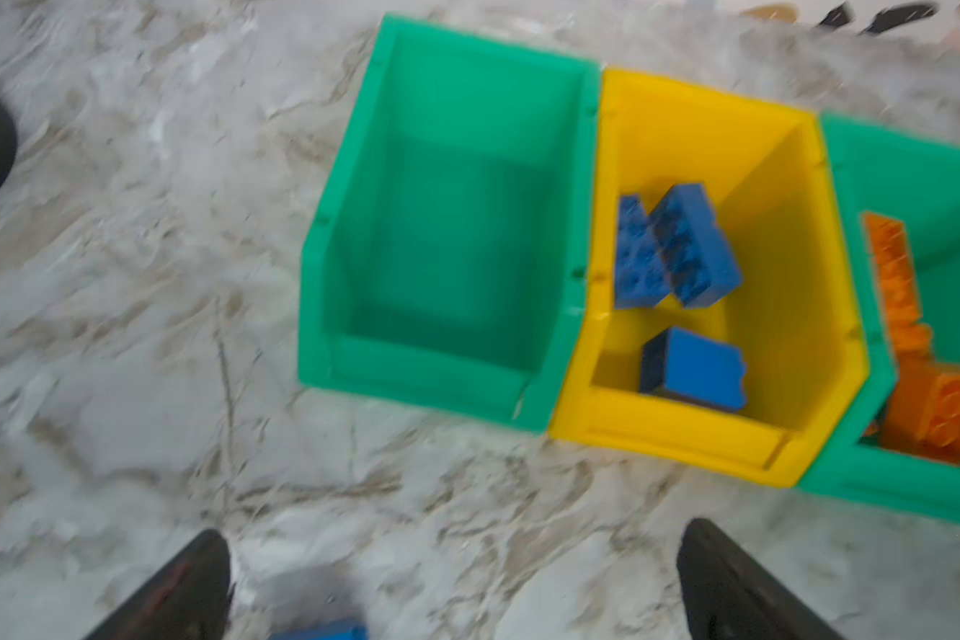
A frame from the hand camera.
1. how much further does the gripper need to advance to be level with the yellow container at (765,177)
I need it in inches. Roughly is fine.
8 inches or so.
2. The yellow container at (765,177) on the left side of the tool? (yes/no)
No.
